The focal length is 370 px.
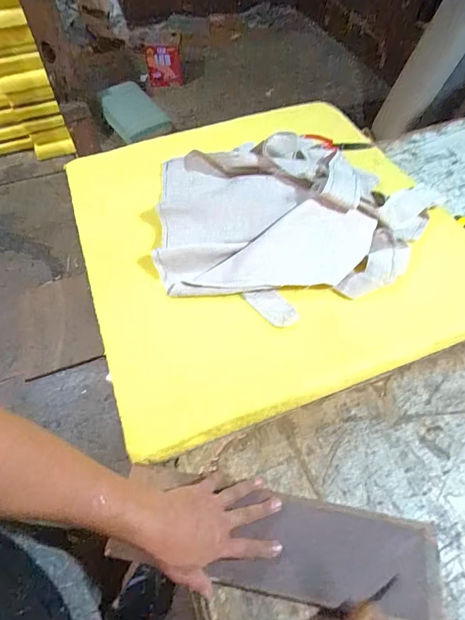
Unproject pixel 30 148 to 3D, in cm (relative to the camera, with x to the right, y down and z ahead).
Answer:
(-105.7, -84.5, 194.4)

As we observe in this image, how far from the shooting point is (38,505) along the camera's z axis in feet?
1.10

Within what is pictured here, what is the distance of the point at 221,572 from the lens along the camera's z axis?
461 mm

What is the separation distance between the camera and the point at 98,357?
139.4cm

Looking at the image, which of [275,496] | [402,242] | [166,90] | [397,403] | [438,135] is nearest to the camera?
[275,496]

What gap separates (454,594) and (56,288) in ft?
5.26

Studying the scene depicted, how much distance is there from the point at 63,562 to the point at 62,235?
5.179 feet

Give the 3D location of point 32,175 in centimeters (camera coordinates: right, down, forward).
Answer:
(-102.8, -69.0, 190.9)

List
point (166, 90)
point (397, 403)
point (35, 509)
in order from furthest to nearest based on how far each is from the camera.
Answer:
point (166, 90), point (397, 403), point (35, 509)

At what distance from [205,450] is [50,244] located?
5.002 ft

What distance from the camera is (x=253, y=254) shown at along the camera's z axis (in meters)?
0.67

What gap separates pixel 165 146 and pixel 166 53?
158.8 cm

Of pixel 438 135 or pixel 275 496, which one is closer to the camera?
pixel 275 496

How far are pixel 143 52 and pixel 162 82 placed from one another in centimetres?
17.2

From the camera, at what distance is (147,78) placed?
2210mm

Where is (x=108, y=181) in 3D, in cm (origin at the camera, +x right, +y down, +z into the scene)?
(-29.8, -30.8, 89.0)

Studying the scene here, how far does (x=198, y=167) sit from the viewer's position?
0.83 meters

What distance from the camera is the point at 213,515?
17.51 inches

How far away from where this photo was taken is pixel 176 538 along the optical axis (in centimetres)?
40.0

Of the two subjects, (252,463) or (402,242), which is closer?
(252,463)

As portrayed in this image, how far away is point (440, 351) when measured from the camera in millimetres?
650

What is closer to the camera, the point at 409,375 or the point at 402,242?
the point at 409,375

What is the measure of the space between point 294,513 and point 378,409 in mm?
211
